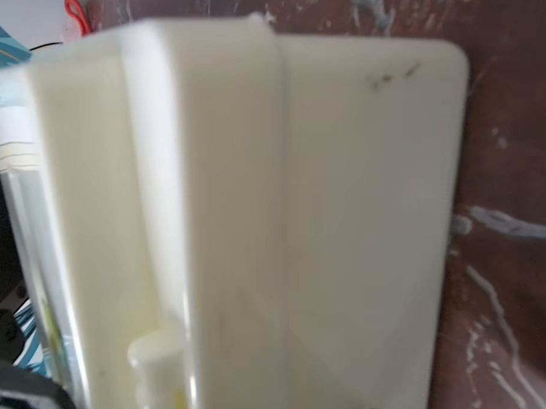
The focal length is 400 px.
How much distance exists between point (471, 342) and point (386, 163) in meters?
0.06

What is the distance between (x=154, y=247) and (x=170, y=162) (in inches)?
0.66

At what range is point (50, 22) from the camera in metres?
0.49

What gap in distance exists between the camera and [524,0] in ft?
0.29

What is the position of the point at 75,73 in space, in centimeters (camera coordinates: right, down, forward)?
(-3.1, -1.9, 6.0)

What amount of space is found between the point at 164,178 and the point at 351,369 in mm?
63

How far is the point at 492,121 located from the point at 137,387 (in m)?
0.09

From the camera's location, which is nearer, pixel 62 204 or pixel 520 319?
pixel 62 204

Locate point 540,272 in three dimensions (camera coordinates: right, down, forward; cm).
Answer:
(5.7, 1.4, 9.6)

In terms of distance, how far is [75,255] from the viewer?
0.218ft

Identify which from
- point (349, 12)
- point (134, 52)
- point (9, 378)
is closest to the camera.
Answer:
point (134, 52)

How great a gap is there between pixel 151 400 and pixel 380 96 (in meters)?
0.07

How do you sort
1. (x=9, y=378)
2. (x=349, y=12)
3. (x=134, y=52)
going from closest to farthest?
(x=134, y=52), (x=9, y=378), (x=349, y=12)

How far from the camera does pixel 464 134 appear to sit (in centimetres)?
10.4

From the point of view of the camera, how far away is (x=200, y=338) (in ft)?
0.23

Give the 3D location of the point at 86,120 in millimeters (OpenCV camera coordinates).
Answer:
(-30, -13, 62)

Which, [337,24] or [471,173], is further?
[337,24]

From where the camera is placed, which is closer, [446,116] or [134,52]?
[134,52]

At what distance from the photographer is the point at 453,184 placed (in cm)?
10.7

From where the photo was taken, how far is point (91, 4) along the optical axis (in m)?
0.35

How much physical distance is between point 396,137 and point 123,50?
0.185ft

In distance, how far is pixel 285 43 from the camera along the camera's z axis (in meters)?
0.07

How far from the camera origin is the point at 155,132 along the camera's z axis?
0.203 ft
